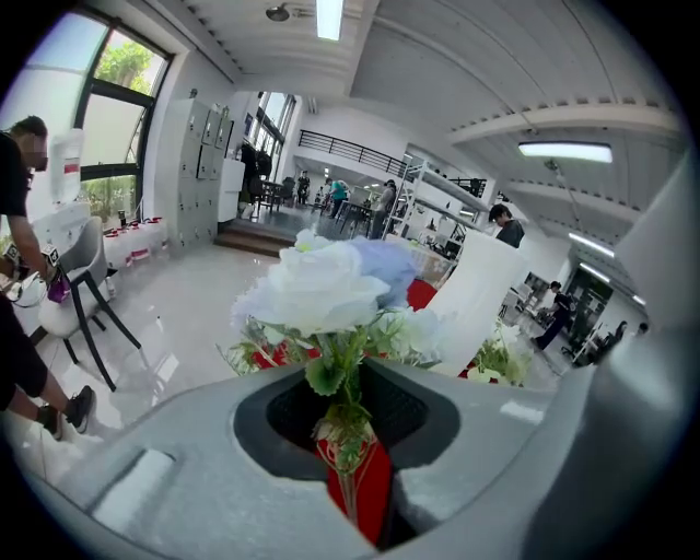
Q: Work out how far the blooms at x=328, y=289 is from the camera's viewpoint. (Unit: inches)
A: 3 inches
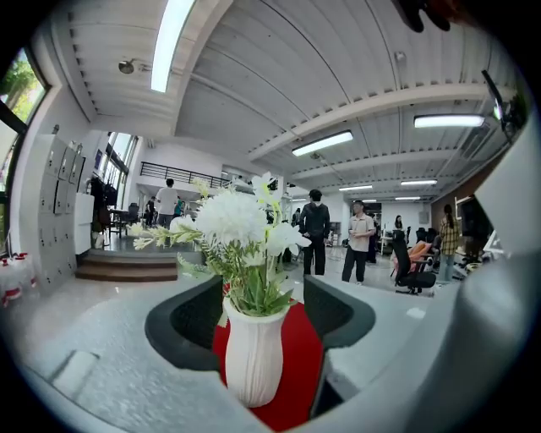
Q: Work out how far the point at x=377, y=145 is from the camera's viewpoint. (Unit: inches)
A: 84 inches
